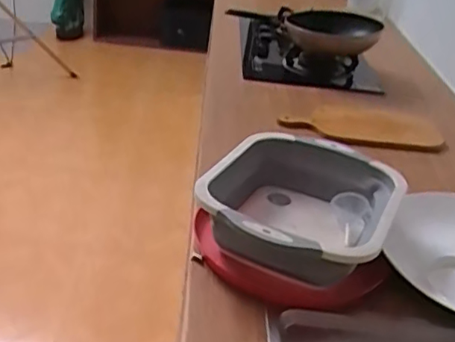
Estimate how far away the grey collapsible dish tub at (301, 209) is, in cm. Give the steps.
Endpoints: (198, 178), (379, 254)
Actual size ≈ 32.6 cm
Size in the image = sqrt((379 - 198)^2 + (254 - 178)^2) = 196 px
Focal length ≈ 560 px
Distance = focal length * actual size / size in the image = 560 * 32.6 / 196 = 93.1 cm
